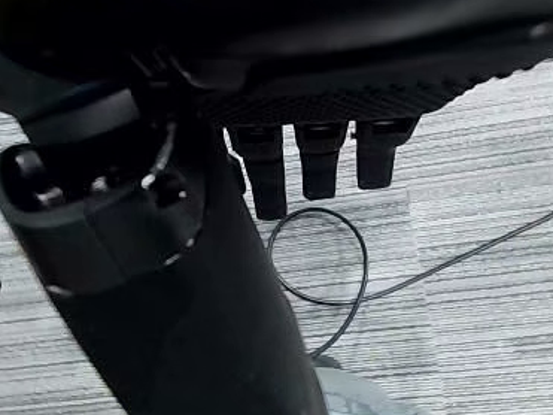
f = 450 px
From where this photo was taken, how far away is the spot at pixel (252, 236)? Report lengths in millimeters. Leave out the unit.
78
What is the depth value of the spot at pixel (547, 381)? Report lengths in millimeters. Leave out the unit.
500
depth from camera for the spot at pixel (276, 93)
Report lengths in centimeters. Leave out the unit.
6.5
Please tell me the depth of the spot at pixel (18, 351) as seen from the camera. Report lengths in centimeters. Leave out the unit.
60.5
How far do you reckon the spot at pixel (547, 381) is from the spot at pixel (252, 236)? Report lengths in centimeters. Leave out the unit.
55.8
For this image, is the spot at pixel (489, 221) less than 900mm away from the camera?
yep
